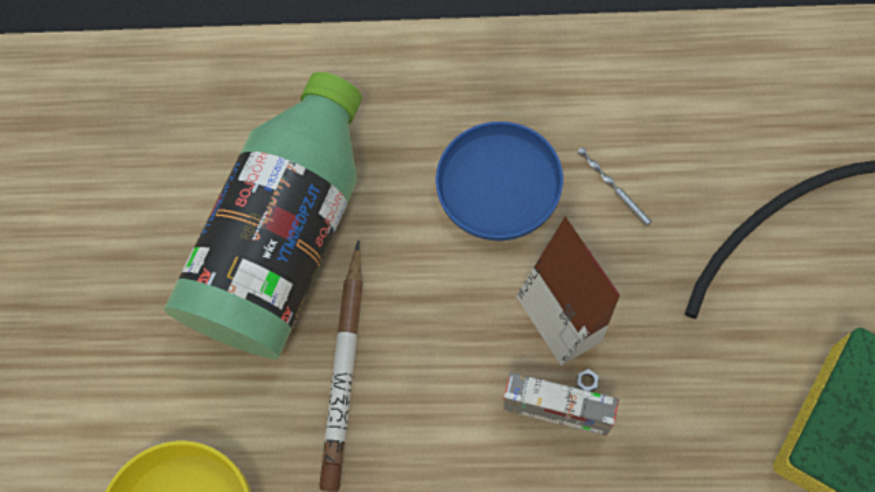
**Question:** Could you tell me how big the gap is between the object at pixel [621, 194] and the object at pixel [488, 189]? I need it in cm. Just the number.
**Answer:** 1.3

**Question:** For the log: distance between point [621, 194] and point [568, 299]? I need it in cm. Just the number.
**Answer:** 8.5

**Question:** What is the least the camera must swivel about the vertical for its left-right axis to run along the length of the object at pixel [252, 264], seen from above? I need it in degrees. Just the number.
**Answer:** 69

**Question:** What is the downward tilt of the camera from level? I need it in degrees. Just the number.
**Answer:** 69

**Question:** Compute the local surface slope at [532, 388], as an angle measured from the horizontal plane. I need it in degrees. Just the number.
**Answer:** 0

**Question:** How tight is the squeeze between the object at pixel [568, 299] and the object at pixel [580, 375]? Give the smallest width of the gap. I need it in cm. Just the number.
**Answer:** 0.8

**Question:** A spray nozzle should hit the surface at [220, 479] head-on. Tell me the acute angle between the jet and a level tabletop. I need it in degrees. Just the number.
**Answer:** 90

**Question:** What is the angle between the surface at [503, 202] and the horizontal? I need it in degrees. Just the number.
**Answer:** 0

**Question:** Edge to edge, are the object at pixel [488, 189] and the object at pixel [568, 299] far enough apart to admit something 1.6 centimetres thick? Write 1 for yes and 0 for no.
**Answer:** 1

